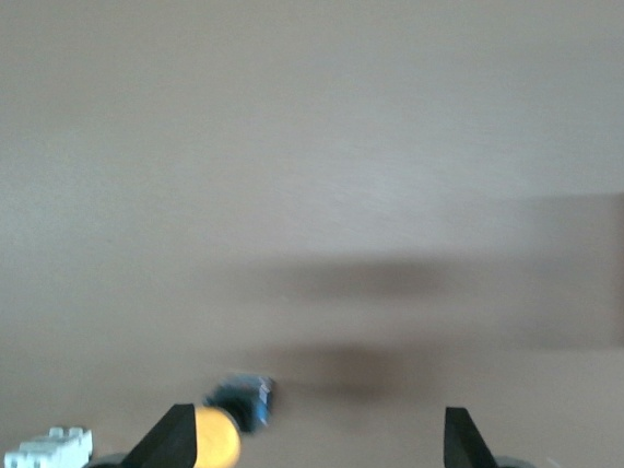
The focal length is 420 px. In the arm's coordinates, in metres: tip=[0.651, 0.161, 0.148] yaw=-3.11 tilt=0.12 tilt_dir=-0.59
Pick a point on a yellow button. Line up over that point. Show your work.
Yellow button: at (216, 432)
Spot straight below the gripper: (356, 333)
Gap right in the picture ≈ -0.077 m
Gap up in the picture ≈ -0.043 m
Picture right, in the arm's axes = (cos(yaw), sin(yaw)) = (cos(-3.11), sin(-3.11)) = (-1.000, -0.032)
Picture up, in the arm's axes = (-sin(yaw), cos(yaw)) = (0.032, -1.000)
Move = gap right · picture right + gap up · picture up = -0.077 · (-1.000, -0.032) + (-0.043) · (0.032, -1.000) = (0.076, 0.045) m
Target = tip + move = (0.651, 0.161) + (0.076, 0.045) = (0.727, 0.206) m
Length of the move = √(0.076² + 0.045²) = 0.088 m
Lined up before the move (within 0.02 m)? 0.088 ≥ 0.02, so no
